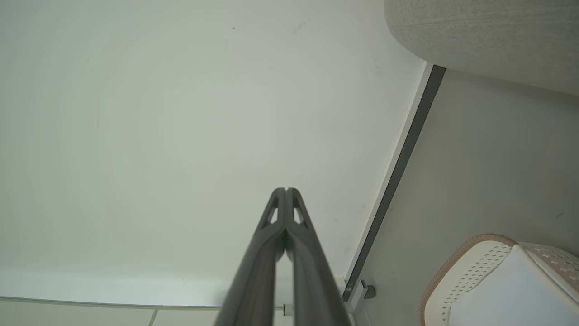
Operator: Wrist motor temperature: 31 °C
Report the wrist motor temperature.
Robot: The wrist motor temperature is 31 °C.
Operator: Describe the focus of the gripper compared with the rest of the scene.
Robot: The near part of the gripper is blurry, while the surfaces behind it look somewhat sharper.
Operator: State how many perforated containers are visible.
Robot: There is one perforated container, at the lower right.
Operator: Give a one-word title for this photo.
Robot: Gripper
Operator: the depth at the surface at column 413, row 153 in cm? Reply in plain English.
Robot: The surface at column 413, row 153 is at a depth of 74.1 centimetres.
Operator: checking depth order, the surface at column 201, row 61 or the basket at column 471, row 272 nearer the camera? Reply in plain English.
Robot: Comparing the surface at column 201, row 61 and the basket at column 471, row 272, the smaller distance from the camera belongs to the basket at column 471, row 272.
Operator: Next, the distance between the basket at column 471, row 272 and the surface at column 499, row 27. Report lengths in cm. Reply in plain English.
Robot: A string stretched from the basket at column 471, row 272 to the surface at column 499, row 27 would measure 43.1 centimetres.
